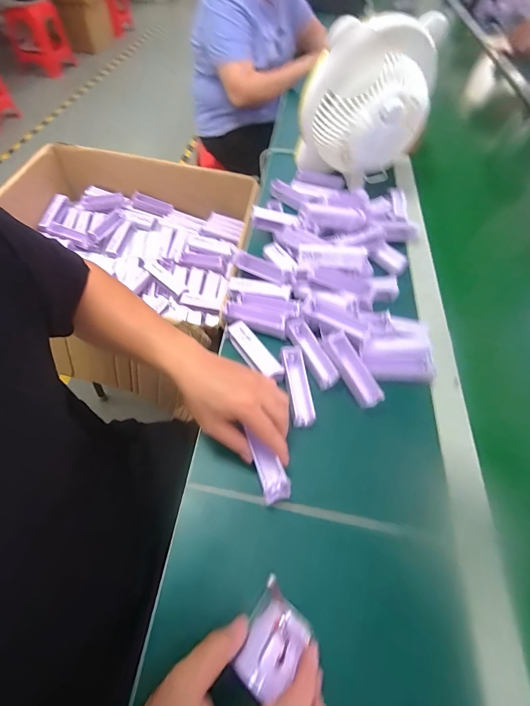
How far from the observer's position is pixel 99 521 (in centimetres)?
50.3

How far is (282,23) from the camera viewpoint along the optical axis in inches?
41.91

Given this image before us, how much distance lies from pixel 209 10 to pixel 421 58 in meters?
0.725

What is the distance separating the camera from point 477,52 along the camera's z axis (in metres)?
1.882

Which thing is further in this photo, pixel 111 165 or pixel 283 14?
pixel 283 14

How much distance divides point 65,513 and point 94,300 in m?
0.320

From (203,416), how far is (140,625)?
27.4cm

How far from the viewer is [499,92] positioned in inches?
75.13

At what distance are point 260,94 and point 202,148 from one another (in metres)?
0.372

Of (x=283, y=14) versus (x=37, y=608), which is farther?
(x=283, y=14)

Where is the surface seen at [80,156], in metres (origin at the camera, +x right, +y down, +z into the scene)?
(-0.441, -0.470, 0.713)

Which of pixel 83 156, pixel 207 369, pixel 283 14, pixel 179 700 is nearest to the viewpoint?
pixel 179 700

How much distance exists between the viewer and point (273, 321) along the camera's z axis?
49.9 centimetres

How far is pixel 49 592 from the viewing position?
409 mm

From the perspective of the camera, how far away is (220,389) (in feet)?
1.192

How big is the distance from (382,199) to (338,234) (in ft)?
0.559

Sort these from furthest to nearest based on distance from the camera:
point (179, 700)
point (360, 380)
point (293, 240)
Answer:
point (293, 240), point (360, 380), point (179, 700)

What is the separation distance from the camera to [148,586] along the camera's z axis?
464 millimetres

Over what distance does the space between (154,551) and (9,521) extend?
201 millimetres

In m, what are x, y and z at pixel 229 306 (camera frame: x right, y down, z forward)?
(-0.059, -0.076, 0.513)

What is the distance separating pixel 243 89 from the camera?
3.213 feet

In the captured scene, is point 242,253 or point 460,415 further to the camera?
point 242,253

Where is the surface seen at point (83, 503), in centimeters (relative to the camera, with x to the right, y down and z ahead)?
(-27.9, 22.4, 50.8)
